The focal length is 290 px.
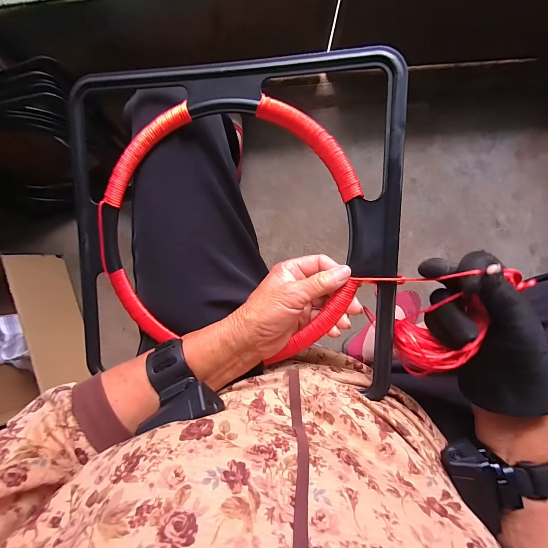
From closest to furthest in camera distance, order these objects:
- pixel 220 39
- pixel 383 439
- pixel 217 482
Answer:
pixel 217 482
pixel 383 439
pixel 220 39

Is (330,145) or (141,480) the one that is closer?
(141,480)

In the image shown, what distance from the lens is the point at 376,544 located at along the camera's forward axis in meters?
0.155

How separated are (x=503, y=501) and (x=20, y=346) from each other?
0.908 metres

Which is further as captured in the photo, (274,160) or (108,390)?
(274,160)

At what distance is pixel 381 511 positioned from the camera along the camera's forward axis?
0.550ft

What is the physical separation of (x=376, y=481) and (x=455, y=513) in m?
0.051

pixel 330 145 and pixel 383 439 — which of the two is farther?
pixel 330 145

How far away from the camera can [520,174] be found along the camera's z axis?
0.778 meters

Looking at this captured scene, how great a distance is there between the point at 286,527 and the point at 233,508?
0.099ft

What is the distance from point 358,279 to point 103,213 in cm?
27.4

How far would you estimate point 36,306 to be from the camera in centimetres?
69.6

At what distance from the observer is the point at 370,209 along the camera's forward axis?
26.6cm

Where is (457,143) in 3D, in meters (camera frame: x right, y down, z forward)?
(0.499, -0.354, 0.787)

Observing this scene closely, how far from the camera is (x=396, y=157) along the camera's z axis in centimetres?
25.4

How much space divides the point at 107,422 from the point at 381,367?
0.258 meters

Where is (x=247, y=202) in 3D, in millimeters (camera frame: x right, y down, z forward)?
(-74, -198, 803)

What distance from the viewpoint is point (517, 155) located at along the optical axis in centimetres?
78.5

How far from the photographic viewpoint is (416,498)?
0.185 meters

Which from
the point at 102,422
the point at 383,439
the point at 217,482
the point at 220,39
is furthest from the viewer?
the point at 220,39

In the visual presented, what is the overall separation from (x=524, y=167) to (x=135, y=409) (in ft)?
3.400

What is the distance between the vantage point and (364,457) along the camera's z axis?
0.709ft

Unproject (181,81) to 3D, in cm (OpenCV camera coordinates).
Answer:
(-8.9, -18.4, 27.6)
